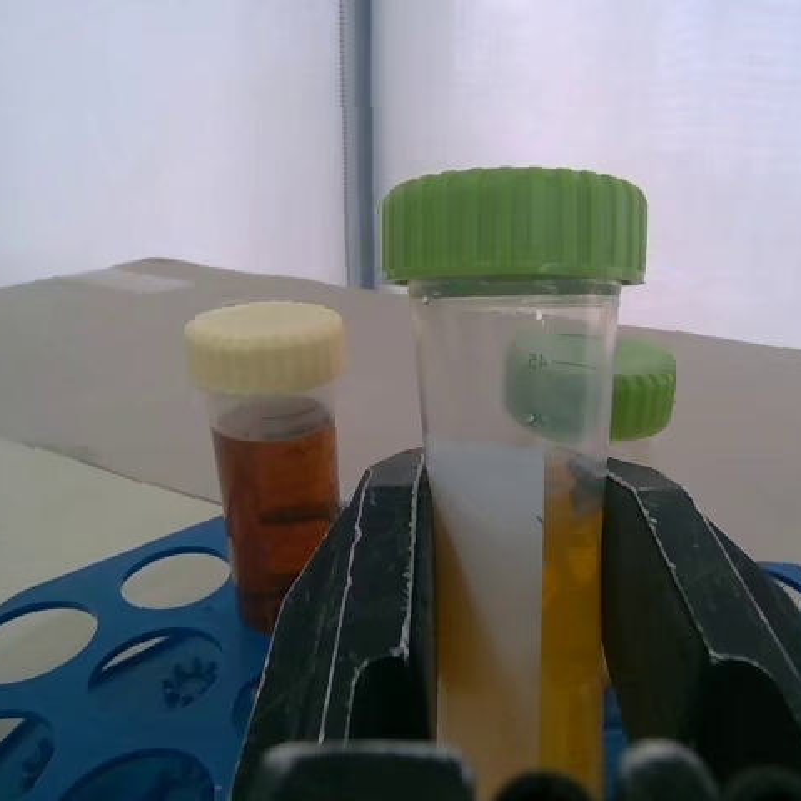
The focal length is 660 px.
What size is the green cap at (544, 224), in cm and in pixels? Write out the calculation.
Actual size: about 3.0 cm
Opposite edges: (382, 223), (646, 225)
Size in pixels = sqrt((646 - 382)^2 + (225 - 223)^2) = 264 px
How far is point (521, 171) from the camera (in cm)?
6.7
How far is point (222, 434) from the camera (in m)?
0.139
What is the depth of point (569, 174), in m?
0.067
